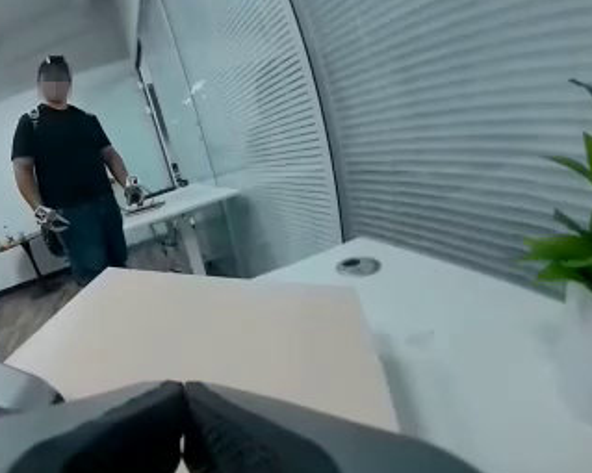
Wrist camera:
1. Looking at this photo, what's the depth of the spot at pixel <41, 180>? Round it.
88 centimeters.
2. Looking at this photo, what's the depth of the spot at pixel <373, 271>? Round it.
43 centimeters.
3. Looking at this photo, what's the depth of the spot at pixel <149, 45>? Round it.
189 centimeters.
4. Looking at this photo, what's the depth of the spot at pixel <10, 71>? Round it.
189 centimeters.
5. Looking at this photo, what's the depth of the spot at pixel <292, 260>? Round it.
117 centimeters.
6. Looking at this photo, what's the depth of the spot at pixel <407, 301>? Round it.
35 centimeters.
